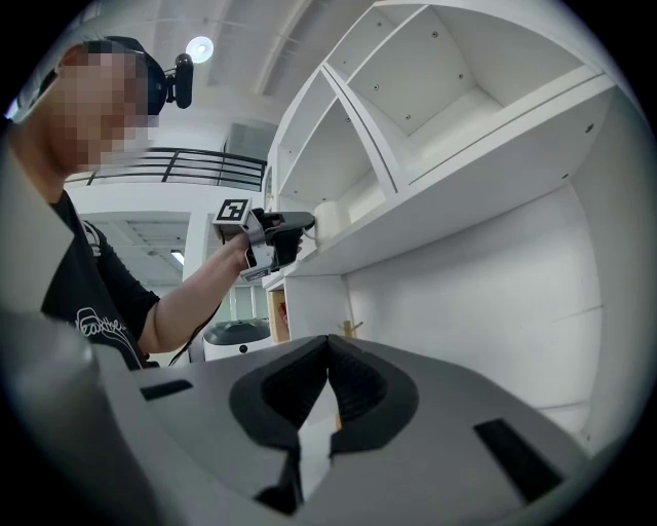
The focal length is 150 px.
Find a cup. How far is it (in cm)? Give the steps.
Pixel: (330, 219)
Edge pixels: (316, 223), (348, 221)
Size in the image = √((348 - 316)² + (223 - 221)²) = 32 px
Actual size ≈ 6.7 cm
Distance = focal length · actual size / size in the image = 150 · 6.7 / 32 = 31.4 cm
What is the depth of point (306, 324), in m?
0.466
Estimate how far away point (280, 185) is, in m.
0.565
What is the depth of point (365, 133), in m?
0.189
